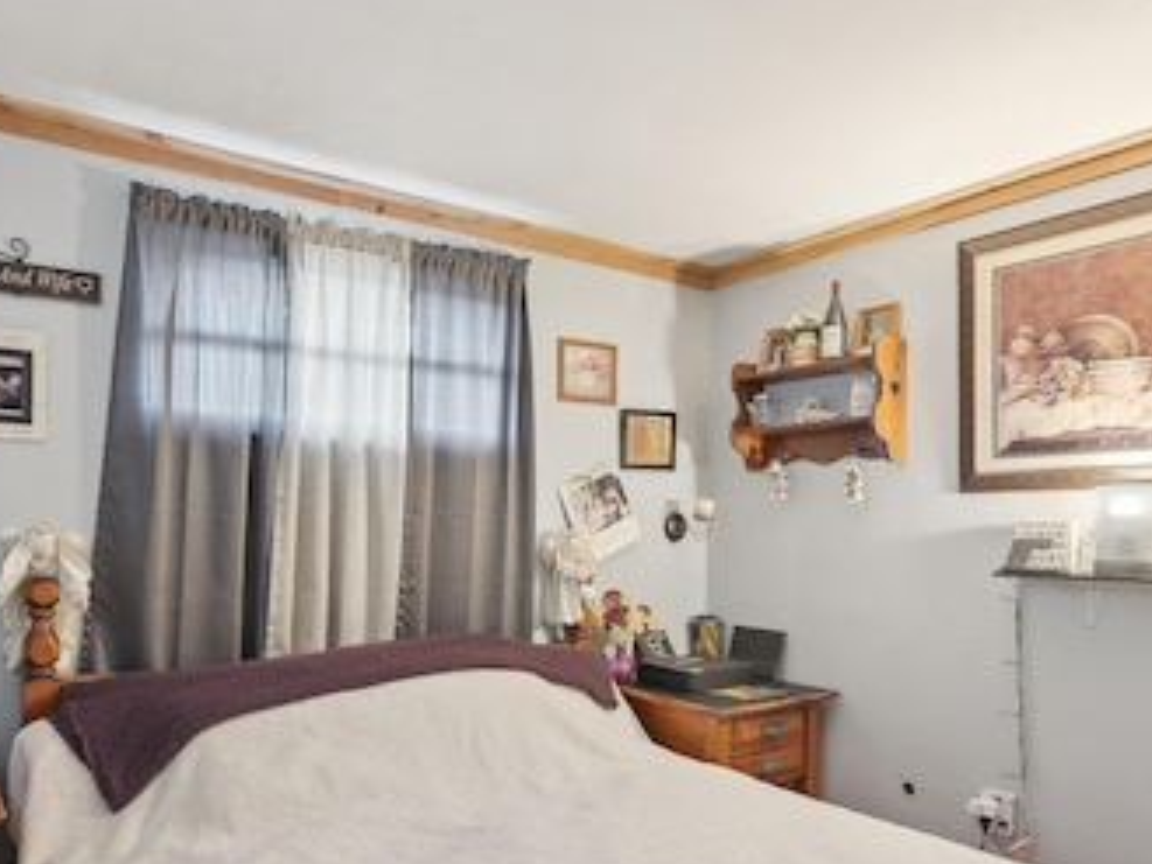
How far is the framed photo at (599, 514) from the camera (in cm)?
344.5
